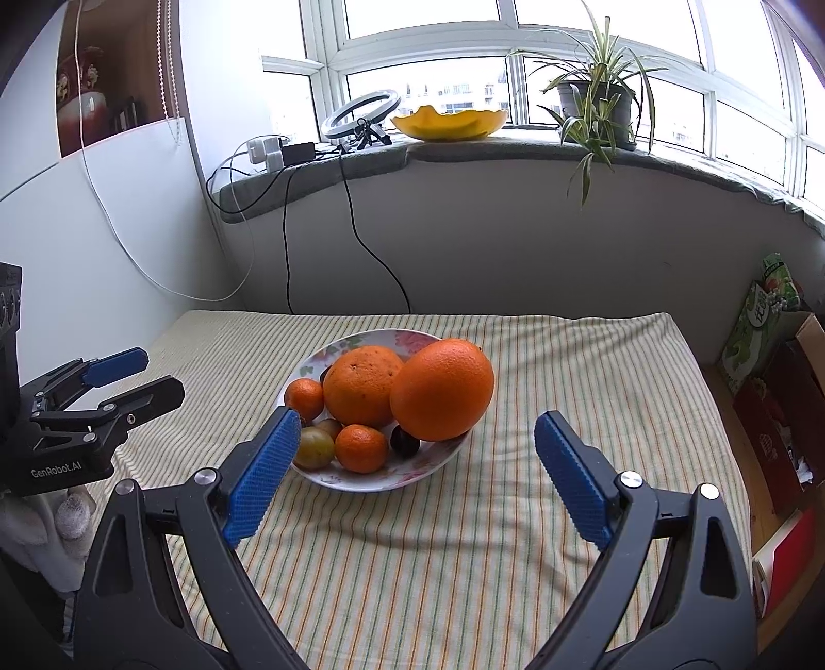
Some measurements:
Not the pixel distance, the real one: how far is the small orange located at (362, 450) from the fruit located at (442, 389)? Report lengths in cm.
Roughly 7 cm
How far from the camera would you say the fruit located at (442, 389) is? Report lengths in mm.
Roughly 193 mm
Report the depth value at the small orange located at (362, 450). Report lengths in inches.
Roughly 8 in
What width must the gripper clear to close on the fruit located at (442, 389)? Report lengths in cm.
Roughly 7 cm
